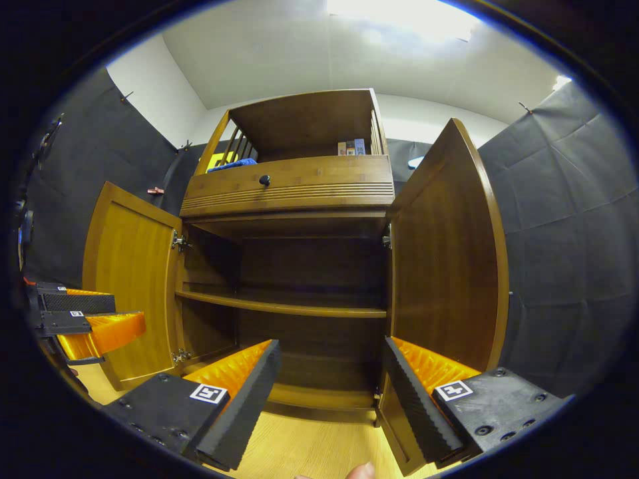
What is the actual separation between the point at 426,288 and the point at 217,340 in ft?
2.246

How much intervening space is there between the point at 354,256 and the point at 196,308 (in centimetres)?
53.9

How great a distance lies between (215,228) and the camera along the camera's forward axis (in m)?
0.561

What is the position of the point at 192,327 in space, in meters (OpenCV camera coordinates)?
(-0.375, 0.286, 0.492)

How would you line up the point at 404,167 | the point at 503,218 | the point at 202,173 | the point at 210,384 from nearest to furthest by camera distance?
the point at 210,384
the point at 202,173
the point at 503,218
the point at 404,167

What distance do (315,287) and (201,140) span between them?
214.4 cm

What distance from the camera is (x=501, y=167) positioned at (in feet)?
2.584

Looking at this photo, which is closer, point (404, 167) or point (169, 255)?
point (169, 255)

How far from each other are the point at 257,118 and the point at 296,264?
726mm

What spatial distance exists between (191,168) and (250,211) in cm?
101.4

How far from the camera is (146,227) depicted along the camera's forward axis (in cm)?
37.4

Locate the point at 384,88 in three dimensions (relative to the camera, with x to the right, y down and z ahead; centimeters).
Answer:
(69.7, -194.4, 174.7)

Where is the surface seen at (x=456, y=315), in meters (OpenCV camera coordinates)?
(0.121, 0.076, 0.151)

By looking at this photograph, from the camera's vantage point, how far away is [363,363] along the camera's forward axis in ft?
2.036

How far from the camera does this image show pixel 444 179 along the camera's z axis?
0.183 meters

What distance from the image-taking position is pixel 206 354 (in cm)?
52.4

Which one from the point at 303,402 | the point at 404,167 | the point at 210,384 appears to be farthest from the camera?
the point at 404,167

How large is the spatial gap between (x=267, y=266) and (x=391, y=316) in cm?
49.5

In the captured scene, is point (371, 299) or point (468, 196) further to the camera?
point (371, 299)

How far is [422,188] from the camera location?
0.246m

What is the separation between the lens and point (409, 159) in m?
1.136

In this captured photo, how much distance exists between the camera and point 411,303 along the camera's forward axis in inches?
11.00

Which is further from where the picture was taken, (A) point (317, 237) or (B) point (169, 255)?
(A) point (317, 237)
